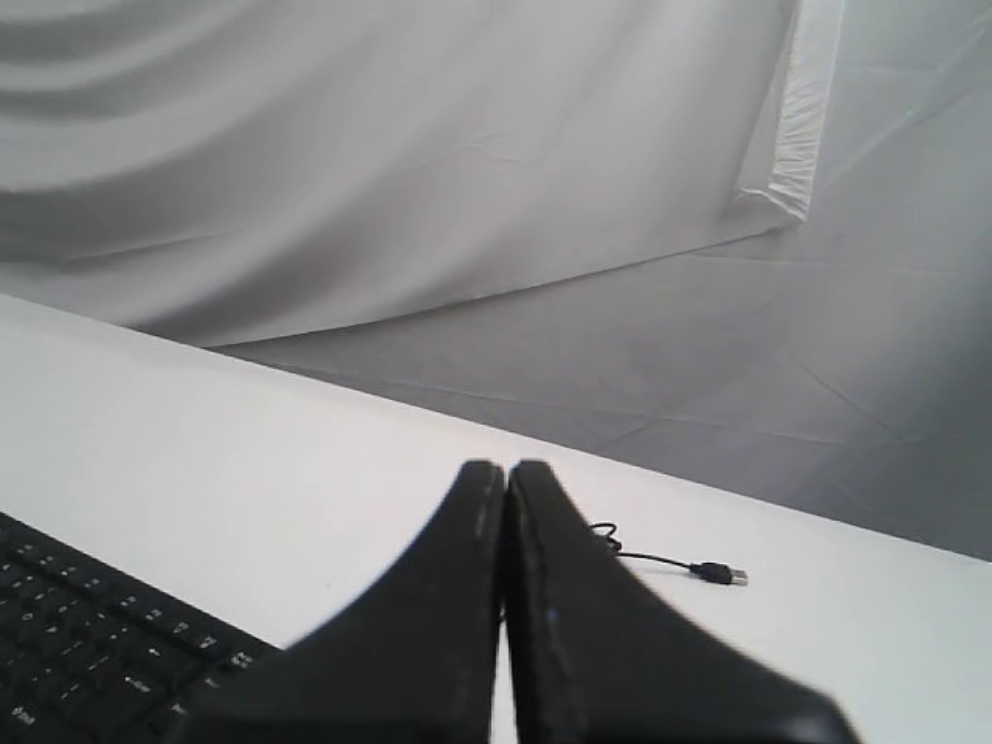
Q1. Distance from the jaw tips to the keyboard seen at column 109, row 659 along the approach axis in cm?
A1. About 20.1 cm.

Q2. Left or right of the claw is the keyboard seen at column 109, row 659?
A2. Left.

Q3. Where is the keyboard seen at column 109, row 659 vertically relative to where my hand is pointing, in the wrist camera image in cm?
A3. 20.5 cm down.

